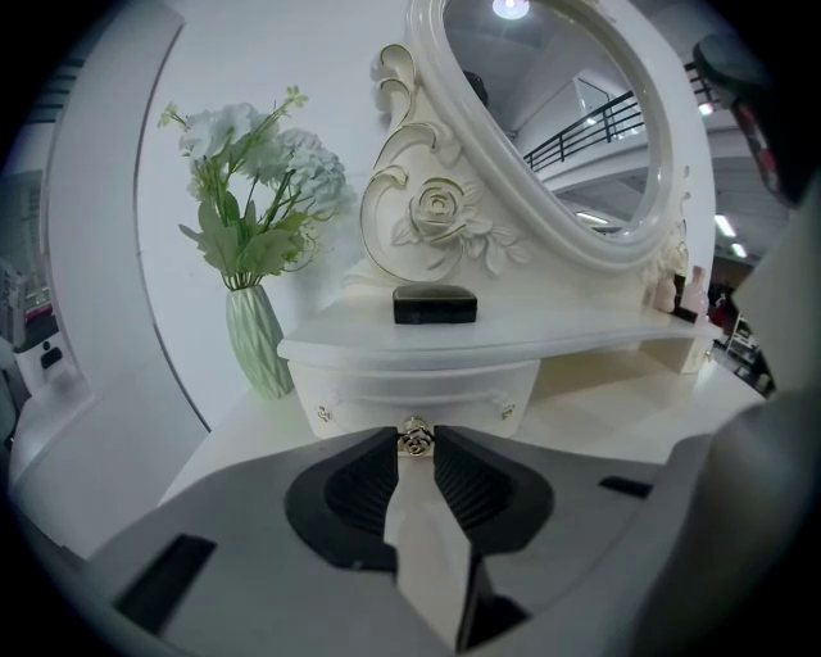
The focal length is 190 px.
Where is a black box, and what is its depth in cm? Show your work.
Pixel: (436, 304)
Edges: (393, 303), (476, 303)
Size in the image = 476 - 393 = 83 px
Real size ≈ 6.4 cm
Distance = focal length · real size / size in the image = 190 · 6.4 / 83 = 14.7 cm
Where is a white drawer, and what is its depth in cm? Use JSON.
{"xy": [412, 384], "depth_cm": 11.5}
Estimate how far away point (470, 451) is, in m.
0.07
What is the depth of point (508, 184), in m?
0.17
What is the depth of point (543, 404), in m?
0.18
